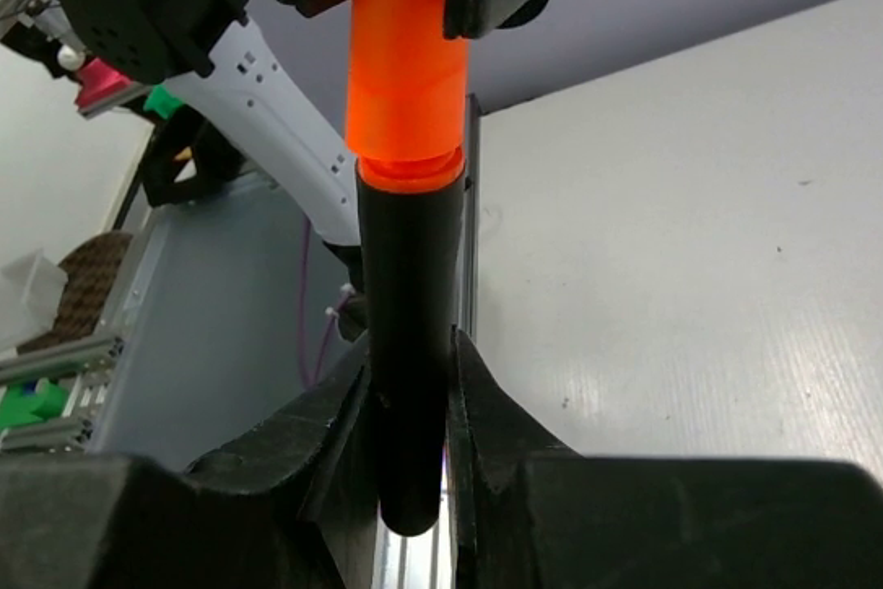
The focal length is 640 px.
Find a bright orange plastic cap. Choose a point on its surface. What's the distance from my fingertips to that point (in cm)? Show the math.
Where the fingertips would meet: at (415, 342), depth ≈ 14.9 cm
Bright orange plastic cap: at (405, 100), depth ≈ 8.4 cm
Ahead = object depth - fingertip depth = 8.4 - 14.9 = -6.5 cm
Right of the fingertips ≈ 0.1 cm
Down from the fingertips ≈ -4.0 cm
Straight-line distance = √(ahead² + right² + down²) = √((-6.5)² + 0.1² + (-4.0)²) = 7.6 cm
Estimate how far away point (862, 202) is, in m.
0.52
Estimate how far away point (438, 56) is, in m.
0.08
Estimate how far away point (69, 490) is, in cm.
3.3
